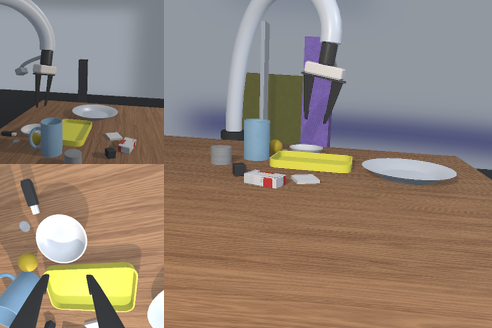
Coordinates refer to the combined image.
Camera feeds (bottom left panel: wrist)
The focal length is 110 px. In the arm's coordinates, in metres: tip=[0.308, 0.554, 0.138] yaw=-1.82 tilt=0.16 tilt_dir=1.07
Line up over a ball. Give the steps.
Ball: pixel (28, 262)
Spot straight below the gripper: (75, 245)
Error right in the picture ≈ -0.093 m
Error up in the picture ≈ -0.032 m
Picture right, in the arm's axes = (cos(yaw), sin(yaw)) = (cos(-1.82), sin(-1.82)) = (-0.247, -0.969)
Picture up, in the arm's axes = (-sin(yaw), cos(yaw)) = (0.969, -0.247)
Move = error right × picture right + error up × picture up = -0.093 × (-0.247, -0.969) + (-0.032) × (0.969, -0.247) = (-0.008, 0.098) m
Goal = tip + move = (0.308, 0.554) + (-0.008, 0.098) = (0.300, 0.652) m
Distance to move = √((-0.008)² + 0.098²) = 0.098 m
Already lined up (within 0.02 m)? 0.098 ≥ 0.02, so no
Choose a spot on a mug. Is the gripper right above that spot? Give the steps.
Mug: pixel (11, 296)
Spot straight below the gripper: (75, 245)
Error right in the picture ≈ -0.115 m
Error up in the picture ≈ -0.086 m
Picture right, in the arm's axes = (cos(yaw), sin(yaw)) = (cos(-1.82), sin(-1.82)) = (-0.247, -0.969)
Picture up, in the arm's axes = (-sin(yaw), cos(yaw)) = (0.969, -0.247)
Move = error right × picture right + error up × picture up = -0.115 × (-0.247, -0.969) + (-0.086) × (0.969, -0.247) = (-0.055, 0.133) m
Goal = tip + move = (0.308, 0.554) + (-0.055, 0.133) = (0.253, 0.687) m
Distance to move = √((-0.055)² + 0.133²) = 0.144 m
Lined up (within 0.02 m)? 0.144 ≥ 0.02, so no
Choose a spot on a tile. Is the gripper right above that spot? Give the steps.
Tile: pixel (92, 326)
Spot straight below the gripper: (75, 245)
Error right in the picture ≈ 0.063 m
Error up in the picture ≈ -0.266 m
Picture right, in the arm's axes = (cos(yaw), sin(yaw)) = (cos(-1.82), sin(-1.82)) = (-0.247, -0.969)
Picture up, in the arm's axes = (-sin(yaw), cos(yaw)) = (0.969, -0.247)
Move = error right × picture right + error up × picture up = 0.063 × (-0.247, -0.969) + (-0.266) × (0.969, -0.247) = (-0.273, 0.005) m
Goal = tip + move = (0.308, 0.554) + (-0.273, 0.005) = (0.035, 0.559) m
Distance to move = √((-0.273)² + 0.005²) = 0.273 m
Lined up (within 0.02 m)? 0.273 ≥ 0.02, so no
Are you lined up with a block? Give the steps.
Block: pixel (50, 326)
Spot straight below the gripper: (75, 245)
Error right in the picture ≈ -0.067 m
Error up in the picture ≈ -0.282 m
Picture right, in the arm's axes = (cos(yaw), sin(yaw)) = (cos(-1.82), sin(-1.82)) = (-0.247, -0.969)
Picture up, in the arm's axes = (-sin(yaw), cos(yaw)) = (0.969, -0.247)
Move = error right × picture right + error up × picture up = -0.067 × (-0.247, -0.969) + (-0.282) × (0.969, -0.247) = (-0.257, 0.135) m
Goal = tip + move = (0.308, 0.554) + (-0.257, 0.135) = (0.051, 0.689) m
Distance to move = √((-0.257)² + 0.135²) = 0.290 m
Lined up (within 0.02 m)? 0.290 ≥ 0.02, so no
